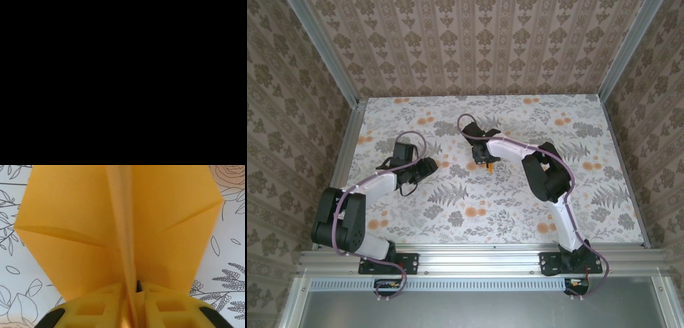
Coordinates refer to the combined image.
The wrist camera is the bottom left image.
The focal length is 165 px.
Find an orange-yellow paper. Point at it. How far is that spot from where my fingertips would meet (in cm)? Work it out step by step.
Where the fingertips would meet: at (131, 289), depth ≈ 9.3 cm
Orange-yellow paper: at (77, 210), depth ≈ 8.5 cm
Ahead = object depth − fingertip depth = 8.5 − 9.3 = -0.8 cm
Right of the fingertips ≈ -2.8 cm
Down from the fingertips ≈ -4.4 cm
Total distance = √(ahead² + right² + down²) = √((-0.8)² + (-2.8)² + (-4.4)²) = 5.3 cm
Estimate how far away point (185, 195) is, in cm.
9.0
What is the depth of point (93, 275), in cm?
8.7
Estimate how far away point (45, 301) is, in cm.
9.0
